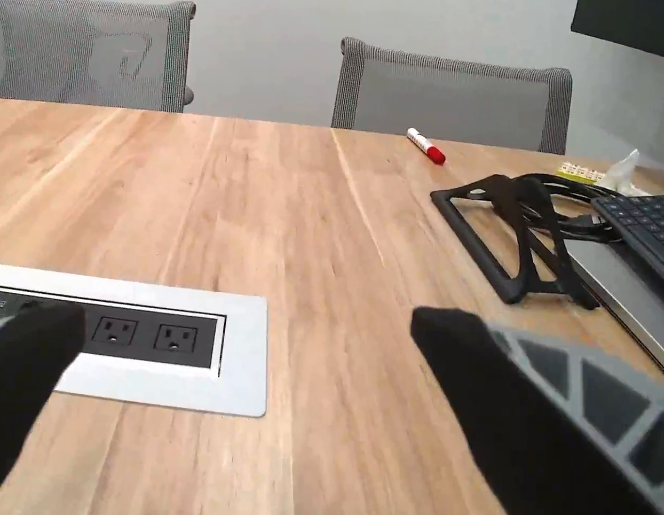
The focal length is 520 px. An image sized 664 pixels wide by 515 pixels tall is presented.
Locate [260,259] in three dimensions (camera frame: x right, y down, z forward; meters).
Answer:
(-0.062, 0.003, 0.469)

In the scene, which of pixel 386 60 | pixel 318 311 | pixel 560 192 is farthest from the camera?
pixel 386 60

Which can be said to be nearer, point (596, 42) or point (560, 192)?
point (560, 192)

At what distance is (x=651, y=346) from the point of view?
17.23 inches

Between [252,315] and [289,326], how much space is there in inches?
1.14

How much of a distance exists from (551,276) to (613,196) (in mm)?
180

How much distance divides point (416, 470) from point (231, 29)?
2.378m

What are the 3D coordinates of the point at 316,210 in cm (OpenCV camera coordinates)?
(-1.4, -5.0, 57.8)

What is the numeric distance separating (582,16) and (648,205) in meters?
0.640

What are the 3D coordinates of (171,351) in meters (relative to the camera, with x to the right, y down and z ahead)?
(-0.106, 0.065, 0.345)

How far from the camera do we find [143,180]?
1.864ft

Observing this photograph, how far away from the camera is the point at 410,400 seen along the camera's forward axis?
355mm

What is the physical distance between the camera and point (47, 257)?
40.4 centimetres

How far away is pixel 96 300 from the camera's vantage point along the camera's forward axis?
1.226ft

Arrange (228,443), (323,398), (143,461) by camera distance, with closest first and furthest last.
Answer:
1. (143,461)
2. (228,443)
3. (323,398)

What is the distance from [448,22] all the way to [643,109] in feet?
4.369

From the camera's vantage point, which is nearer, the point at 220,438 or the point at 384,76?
the point at 220,438

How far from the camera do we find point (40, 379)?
0.297 feet

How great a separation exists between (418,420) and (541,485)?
0.271 meters

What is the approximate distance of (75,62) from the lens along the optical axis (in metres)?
0.826

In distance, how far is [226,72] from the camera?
7.877ft

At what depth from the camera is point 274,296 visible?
425 millimetres

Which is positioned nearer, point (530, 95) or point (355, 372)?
point (355, 372)
